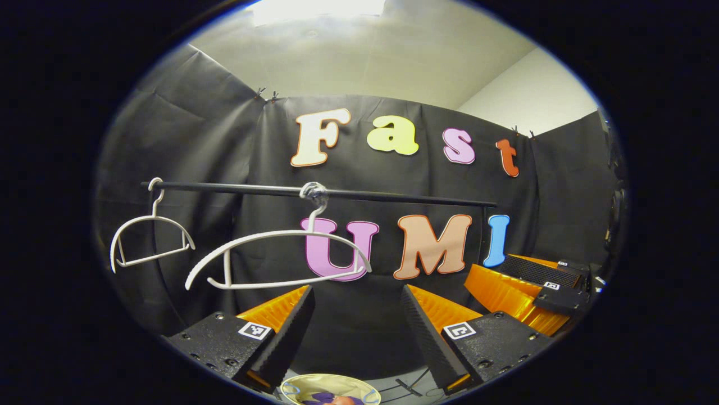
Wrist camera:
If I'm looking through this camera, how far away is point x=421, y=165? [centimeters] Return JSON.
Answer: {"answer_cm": 39.7}
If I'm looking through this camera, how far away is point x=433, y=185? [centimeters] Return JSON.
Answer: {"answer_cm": 39.1}
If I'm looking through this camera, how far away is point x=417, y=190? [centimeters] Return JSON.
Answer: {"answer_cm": 38.8}
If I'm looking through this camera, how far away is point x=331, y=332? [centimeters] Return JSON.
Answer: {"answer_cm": 35.1}
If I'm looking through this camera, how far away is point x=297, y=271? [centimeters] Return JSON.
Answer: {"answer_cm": 38.2}
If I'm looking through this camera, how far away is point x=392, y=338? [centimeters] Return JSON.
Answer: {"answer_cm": 37.8}
